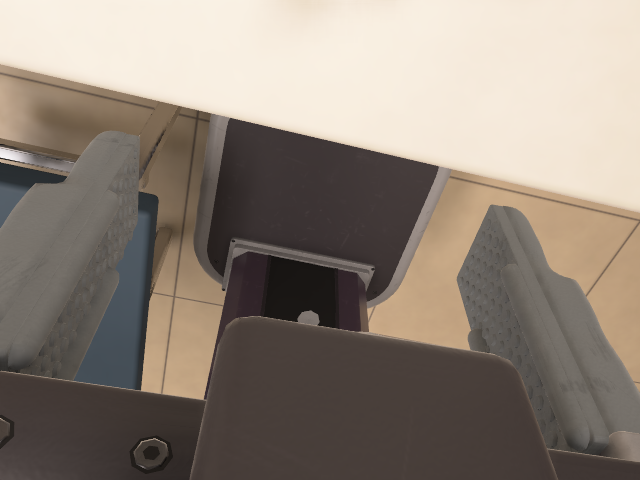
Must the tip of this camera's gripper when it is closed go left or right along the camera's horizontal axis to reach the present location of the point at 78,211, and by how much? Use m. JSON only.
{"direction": "left", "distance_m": 0.047}

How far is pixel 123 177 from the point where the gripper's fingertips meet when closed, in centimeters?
5.1

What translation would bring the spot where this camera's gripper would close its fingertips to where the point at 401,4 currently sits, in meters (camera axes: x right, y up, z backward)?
(0.045, 0.115, -0.134)

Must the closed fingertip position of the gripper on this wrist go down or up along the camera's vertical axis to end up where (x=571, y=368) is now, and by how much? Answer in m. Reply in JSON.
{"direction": "down", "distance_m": 0.032}

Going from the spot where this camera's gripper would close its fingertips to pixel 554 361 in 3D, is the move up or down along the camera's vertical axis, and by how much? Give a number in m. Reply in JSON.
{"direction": "down", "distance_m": 0.031}

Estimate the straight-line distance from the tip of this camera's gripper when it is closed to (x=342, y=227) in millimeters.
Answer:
828

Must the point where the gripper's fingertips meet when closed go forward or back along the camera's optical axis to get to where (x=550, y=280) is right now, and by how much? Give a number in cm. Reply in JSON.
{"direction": "back", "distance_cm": 2.9}

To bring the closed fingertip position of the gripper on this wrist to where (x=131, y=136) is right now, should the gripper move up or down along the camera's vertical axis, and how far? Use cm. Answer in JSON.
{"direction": "up", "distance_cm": 1.9}

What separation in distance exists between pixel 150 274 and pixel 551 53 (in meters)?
0.62

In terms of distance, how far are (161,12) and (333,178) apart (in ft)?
2.10

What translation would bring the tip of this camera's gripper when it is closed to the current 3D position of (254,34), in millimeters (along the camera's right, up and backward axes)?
(-33, 103, -144)

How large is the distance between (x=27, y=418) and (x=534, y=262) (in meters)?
0.11

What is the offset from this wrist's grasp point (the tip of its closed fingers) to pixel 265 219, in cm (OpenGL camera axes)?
(-9.2, 2.8, -81.8)

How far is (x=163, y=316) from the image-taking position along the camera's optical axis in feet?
4.80

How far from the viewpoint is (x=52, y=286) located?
97 mm

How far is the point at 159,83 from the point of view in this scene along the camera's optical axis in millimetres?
319

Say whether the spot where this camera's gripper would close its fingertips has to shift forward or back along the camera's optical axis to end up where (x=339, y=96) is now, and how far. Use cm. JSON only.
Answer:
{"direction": "forward", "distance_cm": 16.5}

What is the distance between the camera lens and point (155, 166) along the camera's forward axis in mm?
1197

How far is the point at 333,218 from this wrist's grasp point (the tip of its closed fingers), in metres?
0.82

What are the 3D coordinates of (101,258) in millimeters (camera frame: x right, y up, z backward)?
(-49, -4, -126)
